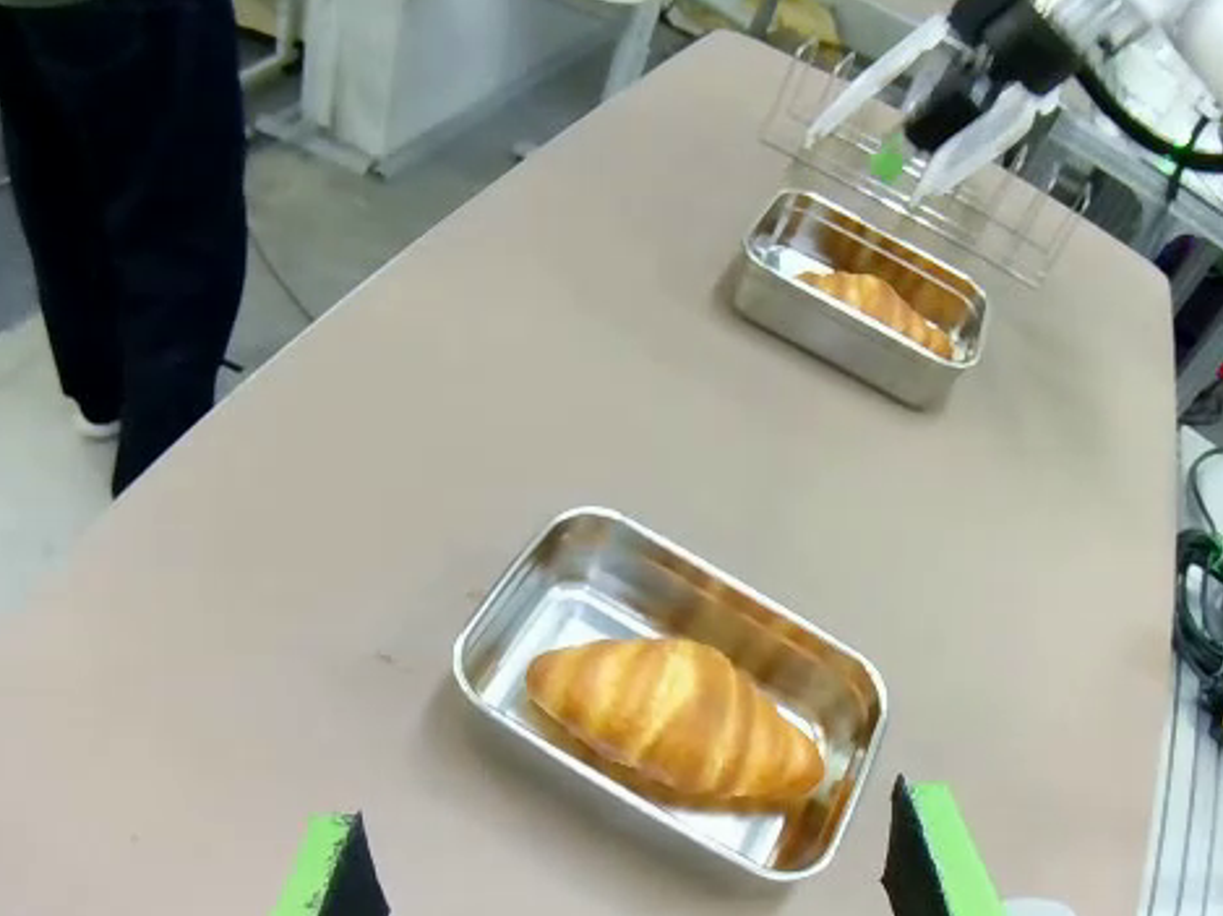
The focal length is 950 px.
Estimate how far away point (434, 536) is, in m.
0.497
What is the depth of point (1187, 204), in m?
1.560
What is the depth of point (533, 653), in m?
0.469
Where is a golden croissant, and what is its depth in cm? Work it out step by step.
Pixel: (658, 705)
Edges: (556, 652), (818, 783)
Size in pixels = √((818 − 556)² + (783 − 652)²) = 293 px
True size ≈ 14.0 cm
Depth = focal length × true size / size in pixels = 950 × 14.0 / 293 = 45.4 cm
